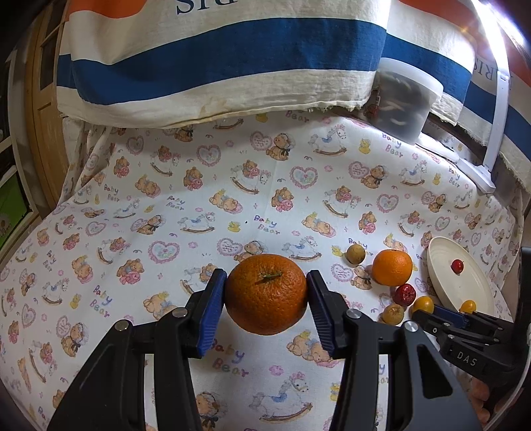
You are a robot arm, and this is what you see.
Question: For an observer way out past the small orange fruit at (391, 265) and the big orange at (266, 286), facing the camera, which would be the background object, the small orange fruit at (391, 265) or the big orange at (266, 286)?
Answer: the big orange

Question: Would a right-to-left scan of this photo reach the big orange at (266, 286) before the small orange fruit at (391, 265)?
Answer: no

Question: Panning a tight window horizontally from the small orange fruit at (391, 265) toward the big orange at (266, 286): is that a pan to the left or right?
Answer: left

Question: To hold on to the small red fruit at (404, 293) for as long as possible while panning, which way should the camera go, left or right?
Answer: right

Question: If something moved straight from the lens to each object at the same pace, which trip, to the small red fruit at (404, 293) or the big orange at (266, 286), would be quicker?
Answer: the big orange

